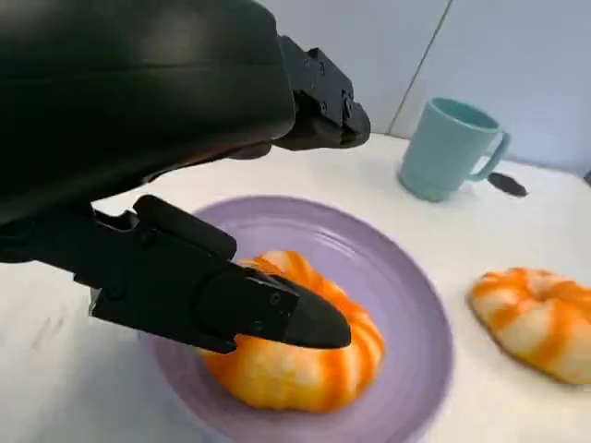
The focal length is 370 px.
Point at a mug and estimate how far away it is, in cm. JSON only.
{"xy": [448, 149], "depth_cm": 37.4}
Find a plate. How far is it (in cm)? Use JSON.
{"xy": [406, 305], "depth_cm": 27.1}
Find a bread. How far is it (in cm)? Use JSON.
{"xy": [305, 370], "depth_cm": 18.0}
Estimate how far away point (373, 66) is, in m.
0.45
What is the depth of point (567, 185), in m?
0.57
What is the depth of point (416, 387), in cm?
22.1
